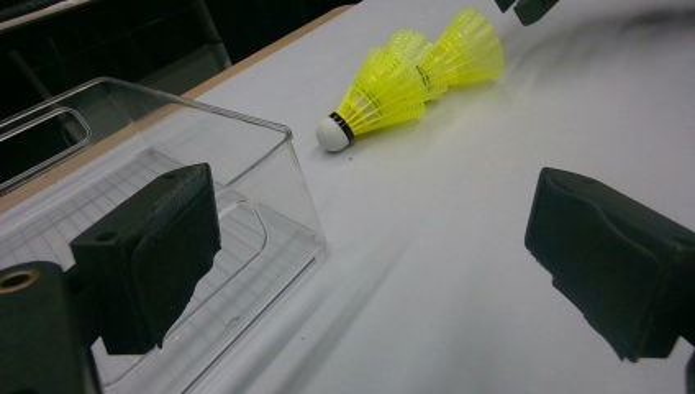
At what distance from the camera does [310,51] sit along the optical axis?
490mm

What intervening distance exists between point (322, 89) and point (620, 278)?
350mm

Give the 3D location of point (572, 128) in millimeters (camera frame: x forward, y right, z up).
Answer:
(244, 158, 47)

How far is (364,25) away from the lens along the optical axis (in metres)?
0.531

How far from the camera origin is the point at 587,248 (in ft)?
0.240

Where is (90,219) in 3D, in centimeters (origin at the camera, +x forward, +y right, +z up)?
(28.6, -20.7, -1.9)

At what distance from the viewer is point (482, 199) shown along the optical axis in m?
0.213

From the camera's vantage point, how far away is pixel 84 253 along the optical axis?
0.064m

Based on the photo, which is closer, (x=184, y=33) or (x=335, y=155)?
(x=335, y=155)

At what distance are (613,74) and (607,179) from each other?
0.450 feet

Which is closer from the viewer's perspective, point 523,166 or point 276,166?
point 276,166

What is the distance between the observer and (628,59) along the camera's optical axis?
0.299 m

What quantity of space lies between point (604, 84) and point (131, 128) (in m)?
0.418

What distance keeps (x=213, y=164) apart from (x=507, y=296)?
0.675 feet

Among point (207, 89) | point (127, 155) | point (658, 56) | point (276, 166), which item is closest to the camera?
point (276, 166)

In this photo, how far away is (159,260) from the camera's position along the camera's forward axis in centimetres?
7.3

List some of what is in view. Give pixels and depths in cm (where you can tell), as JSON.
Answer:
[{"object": "box wall", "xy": [246, 164]}, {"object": "shuttlecocks", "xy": [410, 77], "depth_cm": 27.7}]

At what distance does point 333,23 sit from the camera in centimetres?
57.3
